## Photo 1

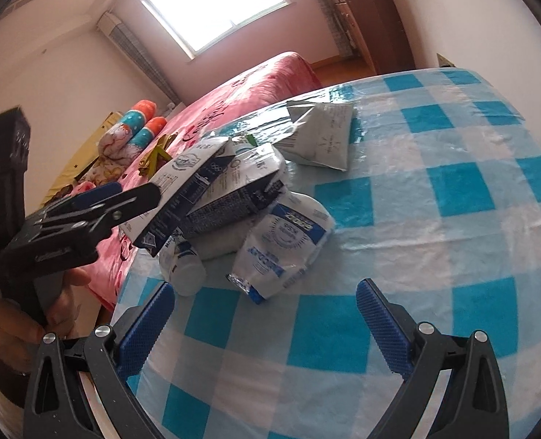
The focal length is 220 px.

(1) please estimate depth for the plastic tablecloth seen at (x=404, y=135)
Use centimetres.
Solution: 19.9
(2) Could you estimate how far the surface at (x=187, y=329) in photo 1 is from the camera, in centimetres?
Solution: 19.4
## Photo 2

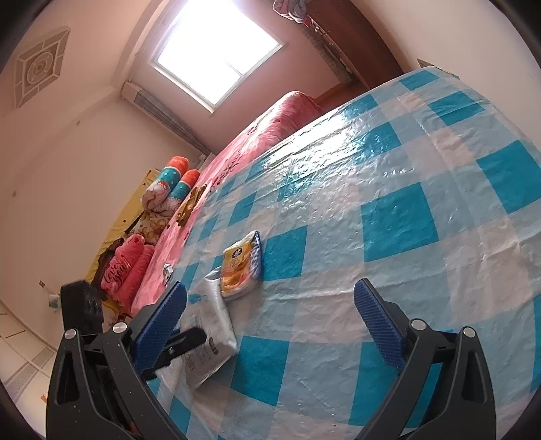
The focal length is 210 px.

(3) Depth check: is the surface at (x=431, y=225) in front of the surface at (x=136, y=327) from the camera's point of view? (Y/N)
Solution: N
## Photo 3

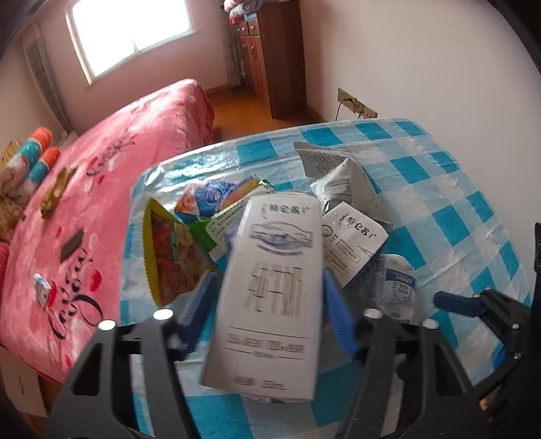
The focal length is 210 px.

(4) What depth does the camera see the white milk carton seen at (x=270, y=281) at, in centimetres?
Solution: 10.7
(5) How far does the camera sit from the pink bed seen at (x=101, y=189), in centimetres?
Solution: 51.2
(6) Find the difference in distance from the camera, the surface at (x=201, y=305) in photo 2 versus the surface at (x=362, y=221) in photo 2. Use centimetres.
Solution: 5.8
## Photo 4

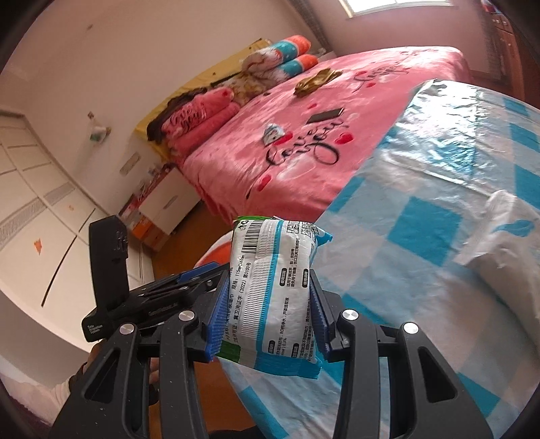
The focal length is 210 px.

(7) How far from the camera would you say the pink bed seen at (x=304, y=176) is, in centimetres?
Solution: 44.3
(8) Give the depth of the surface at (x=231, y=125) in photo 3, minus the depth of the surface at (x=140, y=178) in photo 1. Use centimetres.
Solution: 37.9
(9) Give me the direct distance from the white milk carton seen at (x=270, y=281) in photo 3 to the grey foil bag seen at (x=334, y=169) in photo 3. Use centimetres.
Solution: 16.9
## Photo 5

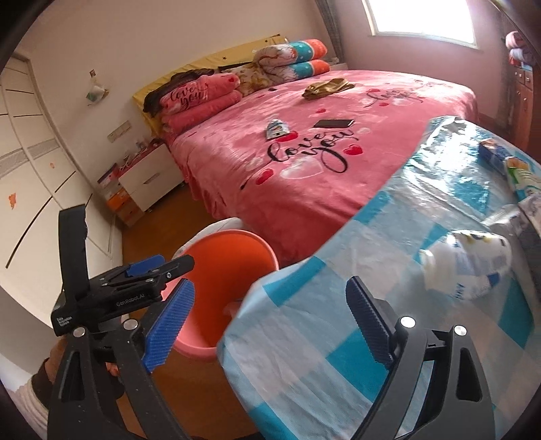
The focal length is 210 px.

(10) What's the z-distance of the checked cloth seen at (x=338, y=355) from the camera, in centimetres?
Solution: 12.4
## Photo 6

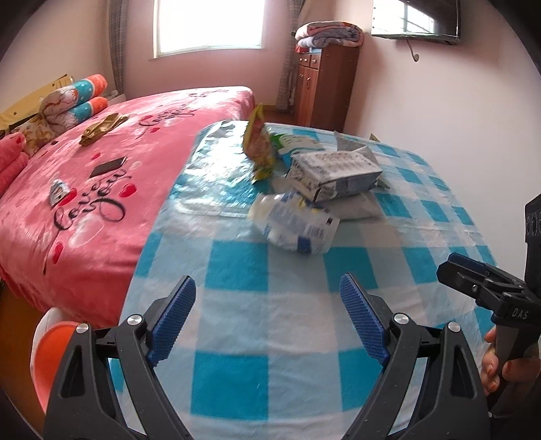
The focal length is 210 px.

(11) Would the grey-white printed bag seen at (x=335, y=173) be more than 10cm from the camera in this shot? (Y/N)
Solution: Y
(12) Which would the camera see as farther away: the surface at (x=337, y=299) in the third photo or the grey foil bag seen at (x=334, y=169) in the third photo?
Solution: grey foil bag seen at (x=334, y=169) in the third photo
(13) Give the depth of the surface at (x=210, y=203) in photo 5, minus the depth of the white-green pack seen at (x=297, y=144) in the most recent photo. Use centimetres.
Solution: 69.0
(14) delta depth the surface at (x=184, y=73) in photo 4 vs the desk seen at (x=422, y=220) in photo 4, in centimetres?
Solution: 148.5
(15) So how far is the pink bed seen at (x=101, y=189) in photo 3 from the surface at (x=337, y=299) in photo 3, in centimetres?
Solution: 72.6
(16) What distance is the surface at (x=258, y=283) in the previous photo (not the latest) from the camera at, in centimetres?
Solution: 22.4
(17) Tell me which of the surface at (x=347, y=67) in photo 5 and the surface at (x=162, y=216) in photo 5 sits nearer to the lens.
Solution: surface at (x=162, y=216) in photo 5
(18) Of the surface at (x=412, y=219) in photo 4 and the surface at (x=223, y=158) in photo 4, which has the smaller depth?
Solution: surface at (x=412, y=219) in photo 4
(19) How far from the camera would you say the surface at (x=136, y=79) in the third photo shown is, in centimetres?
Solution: 161.4
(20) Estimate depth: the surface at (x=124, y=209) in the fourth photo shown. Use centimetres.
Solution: 157.6
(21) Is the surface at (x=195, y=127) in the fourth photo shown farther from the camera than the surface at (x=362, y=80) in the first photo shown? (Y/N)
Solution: Y
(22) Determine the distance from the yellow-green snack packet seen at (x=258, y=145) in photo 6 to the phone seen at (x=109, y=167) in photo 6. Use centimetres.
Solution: 57.5
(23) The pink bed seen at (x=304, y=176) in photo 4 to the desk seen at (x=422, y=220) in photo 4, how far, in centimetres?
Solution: 31.9
